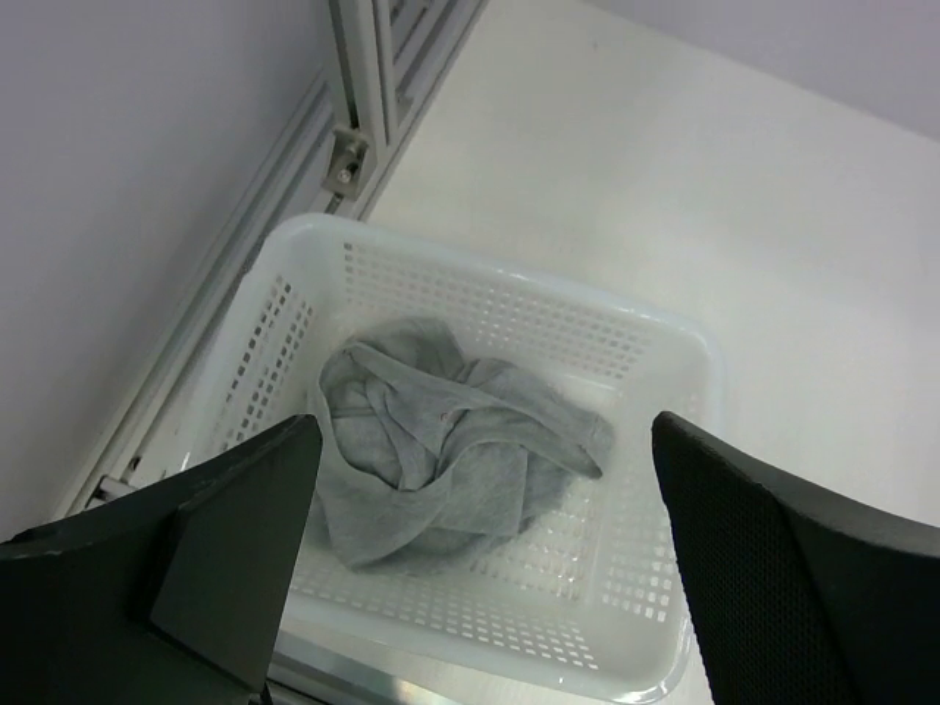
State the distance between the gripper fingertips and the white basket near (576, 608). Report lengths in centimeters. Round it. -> About 35 centimetres
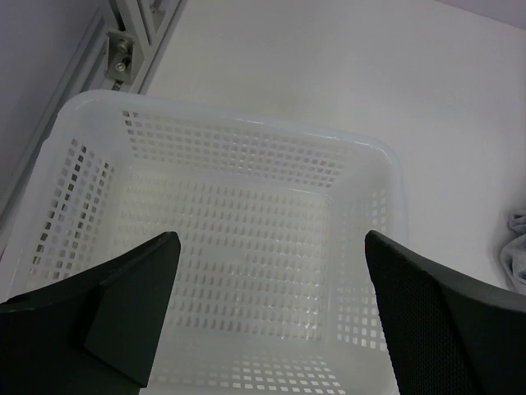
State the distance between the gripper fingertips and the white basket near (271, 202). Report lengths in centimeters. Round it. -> About 26 centimetres
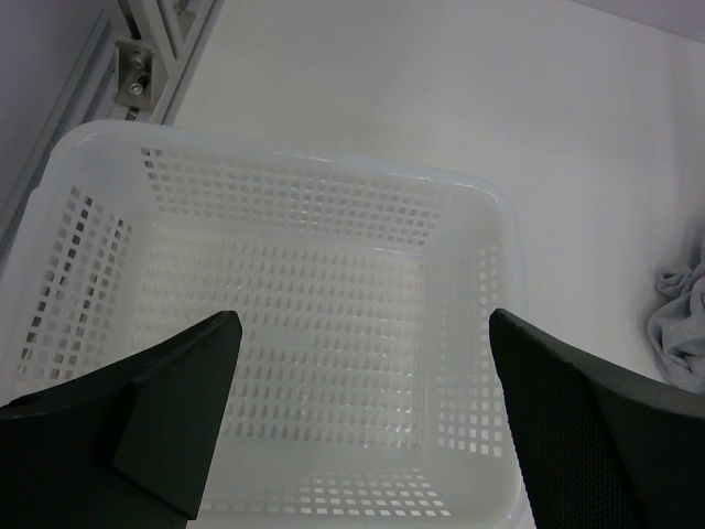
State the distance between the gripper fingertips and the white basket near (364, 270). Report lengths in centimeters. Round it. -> About 27 centimetres
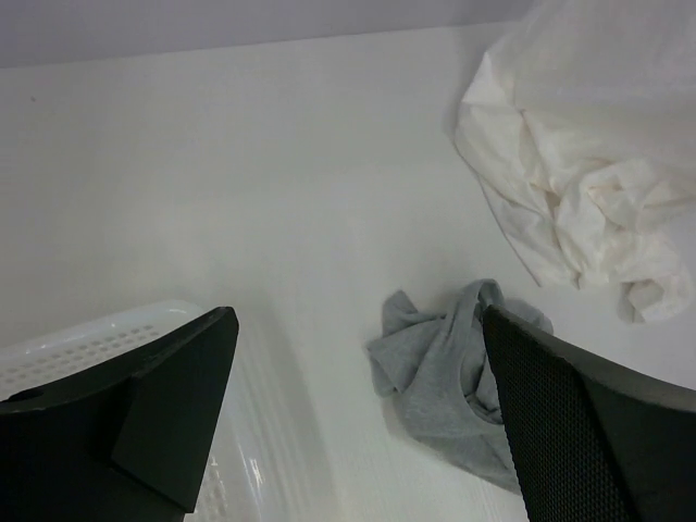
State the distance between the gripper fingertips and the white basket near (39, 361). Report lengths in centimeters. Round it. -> About 32 centimetres
